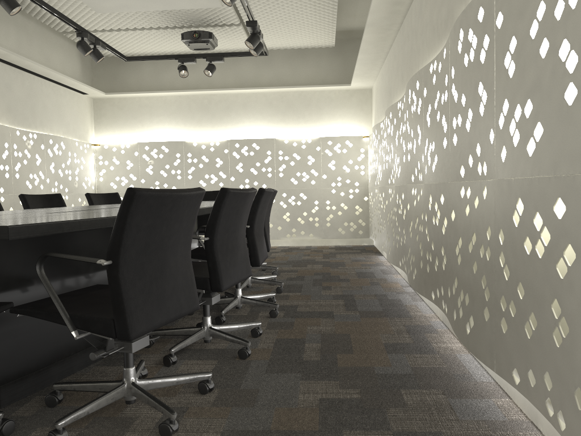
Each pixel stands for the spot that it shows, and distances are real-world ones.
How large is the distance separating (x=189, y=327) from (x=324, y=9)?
3.67 meters

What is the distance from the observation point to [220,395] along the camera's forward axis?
1819 mm

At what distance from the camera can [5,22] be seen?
16.1 ft

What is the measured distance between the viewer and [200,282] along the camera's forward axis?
217 cm

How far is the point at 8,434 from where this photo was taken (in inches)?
61.0

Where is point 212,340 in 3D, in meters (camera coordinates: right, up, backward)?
(-0.39, -0.61, -2.50)

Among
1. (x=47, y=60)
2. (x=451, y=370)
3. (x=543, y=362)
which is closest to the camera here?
(x=543, y=362)

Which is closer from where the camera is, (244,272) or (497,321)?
(497,321)

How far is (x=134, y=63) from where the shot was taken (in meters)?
6.67

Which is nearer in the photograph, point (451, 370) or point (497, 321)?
point (497, 321)

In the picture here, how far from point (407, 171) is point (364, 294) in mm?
898

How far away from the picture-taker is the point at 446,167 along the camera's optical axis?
7.55 ft

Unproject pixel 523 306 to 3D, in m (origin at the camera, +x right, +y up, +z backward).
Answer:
(0.67, -0.25, -1.45)

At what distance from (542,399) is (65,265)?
177cm

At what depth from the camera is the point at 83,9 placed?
188 inches

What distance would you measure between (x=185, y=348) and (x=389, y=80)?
338 cm

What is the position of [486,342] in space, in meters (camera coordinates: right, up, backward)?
(0.69, -0.44, -1.77)

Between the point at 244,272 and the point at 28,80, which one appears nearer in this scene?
the point at 244,272

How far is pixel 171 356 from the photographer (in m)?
2.14

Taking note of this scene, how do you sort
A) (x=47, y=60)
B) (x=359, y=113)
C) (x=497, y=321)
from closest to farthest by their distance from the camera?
(x=497, y=321) → (x=47, y=60) → (x=359, y=113)

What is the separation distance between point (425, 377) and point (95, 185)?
18.7 feet

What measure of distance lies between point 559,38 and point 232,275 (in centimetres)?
156

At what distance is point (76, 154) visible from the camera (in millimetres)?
6161
